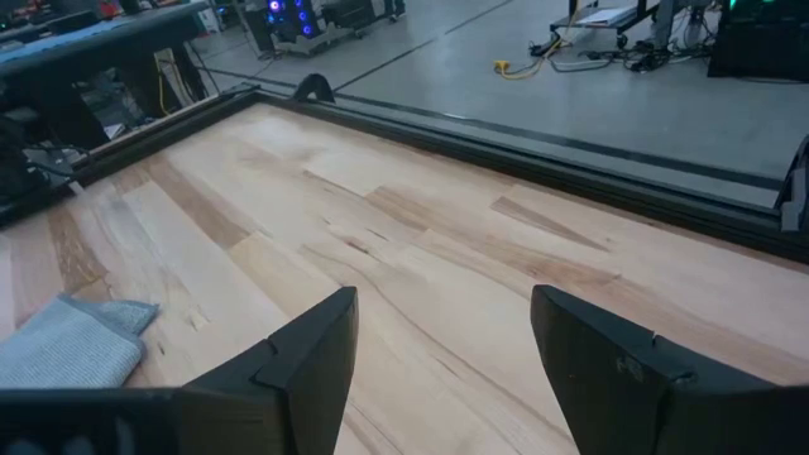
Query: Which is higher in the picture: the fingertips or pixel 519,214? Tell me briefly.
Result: Pixel 519,214 is higher in the picture.
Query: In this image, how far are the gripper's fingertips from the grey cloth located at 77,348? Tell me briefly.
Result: About 33.7cm from the grey cloth located at 77,348.
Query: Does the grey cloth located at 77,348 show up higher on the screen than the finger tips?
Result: No.
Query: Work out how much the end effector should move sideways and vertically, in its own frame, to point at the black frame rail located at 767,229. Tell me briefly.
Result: The gripper should go 21.2cm right and 3.2cm down.
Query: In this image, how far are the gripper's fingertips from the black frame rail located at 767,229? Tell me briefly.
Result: About 25.6cm from the black frame rail located at 767,229.
